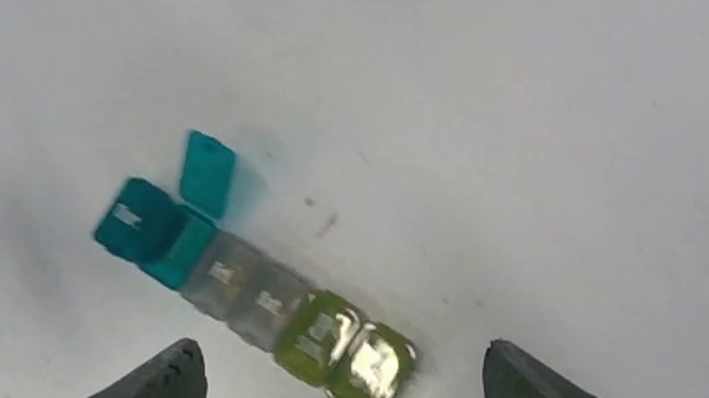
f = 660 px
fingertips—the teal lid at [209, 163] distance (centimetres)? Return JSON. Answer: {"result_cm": 18.2}
